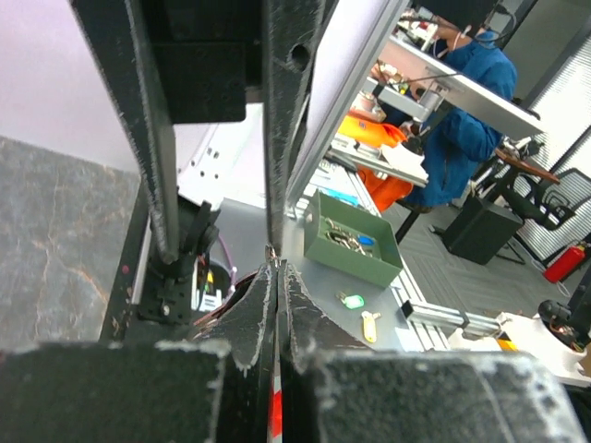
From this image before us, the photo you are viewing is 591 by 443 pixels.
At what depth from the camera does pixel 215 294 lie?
2.016 feet

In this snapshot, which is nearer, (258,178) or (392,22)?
(392,22)

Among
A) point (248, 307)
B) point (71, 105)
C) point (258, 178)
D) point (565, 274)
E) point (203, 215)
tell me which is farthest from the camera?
point (565, 274)

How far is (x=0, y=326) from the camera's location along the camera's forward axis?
431 millimetres

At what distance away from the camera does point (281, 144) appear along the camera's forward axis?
0.515ft

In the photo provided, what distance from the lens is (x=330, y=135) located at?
835mm

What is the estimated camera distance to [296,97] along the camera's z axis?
154 mm

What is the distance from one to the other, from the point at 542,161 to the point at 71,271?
4658 millimetres

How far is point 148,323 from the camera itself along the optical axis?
51.8 cm

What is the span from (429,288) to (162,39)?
2.587 metres

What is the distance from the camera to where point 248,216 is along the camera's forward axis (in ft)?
2.715

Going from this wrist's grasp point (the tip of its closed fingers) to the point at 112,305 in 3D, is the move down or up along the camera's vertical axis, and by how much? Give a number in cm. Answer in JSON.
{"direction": "down", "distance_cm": 9.3}

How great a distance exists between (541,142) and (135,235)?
15.204ft

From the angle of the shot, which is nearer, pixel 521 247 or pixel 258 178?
pixel 258 178

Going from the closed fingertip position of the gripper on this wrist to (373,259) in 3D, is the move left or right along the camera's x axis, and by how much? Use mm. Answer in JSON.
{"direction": "right", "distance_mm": 159}

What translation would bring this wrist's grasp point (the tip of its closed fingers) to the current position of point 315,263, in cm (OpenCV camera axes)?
(4.5, 6.4, 64.3)

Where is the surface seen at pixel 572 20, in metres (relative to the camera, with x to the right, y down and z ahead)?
(2.778, -2.016, 4.052)

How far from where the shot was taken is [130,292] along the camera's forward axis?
55.2 cm

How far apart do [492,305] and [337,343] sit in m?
3.023

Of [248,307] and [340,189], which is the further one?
[340,189]

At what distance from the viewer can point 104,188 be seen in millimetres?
692

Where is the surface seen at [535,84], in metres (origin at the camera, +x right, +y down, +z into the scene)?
(2.559, -1.468, 4.313)

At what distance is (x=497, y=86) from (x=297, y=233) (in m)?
1.081

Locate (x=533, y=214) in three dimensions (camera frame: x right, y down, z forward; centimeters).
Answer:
(207.8, -6.0, 353.4)

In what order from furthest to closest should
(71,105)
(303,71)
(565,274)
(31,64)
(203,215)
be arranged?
(565,274), (71,105), (31,64), (203,215), (303,71)

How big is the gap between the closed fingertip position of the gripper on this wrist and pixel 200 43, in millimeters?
100

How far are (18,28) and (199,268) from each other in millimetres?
492
